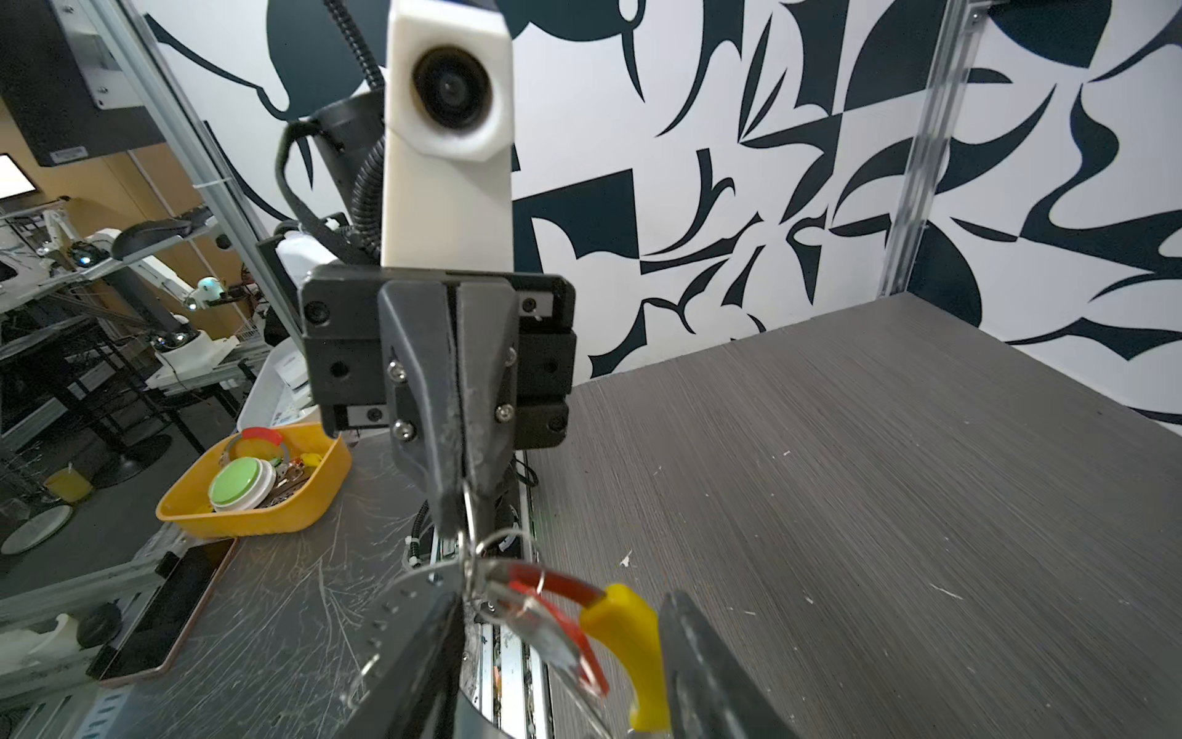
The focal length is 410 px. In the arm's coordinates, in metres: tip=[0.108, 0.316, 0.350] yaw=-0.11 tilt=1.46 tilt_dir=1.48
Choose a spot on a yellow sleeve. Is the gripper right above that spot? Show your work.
Yellow sleeve: pixel (628, 629)
Spot straight below the gripper: below the image
Offset right in the image ≈ 0.014 m
Offset up in the image ≈ 0.008 m
Image right, in the arm's axes = (cos(yaw), sin(yaw)) = (cos(-0.11), sin(-0.11)) = (0.994, -0.110)
Image up, in the arm's axes = (-sin(yaw), cos(yaw)) = (0.110, 0.994)
Move = offset right * image right + offset up * image up = 0.014 * (0.994, -0.110) + 0.008 * (0.110, 0.994) = (0.015, 0.006) m
Target = tip + move = (0.108, 0.316) + (0.015, 0.006) = (0.123, 0.322) m
Length of the move = sqrt(0.015^2 + 0.006^2) = 0.016 m
Lined up (within 0.02 m)? 0.016 < 0.02, so yes
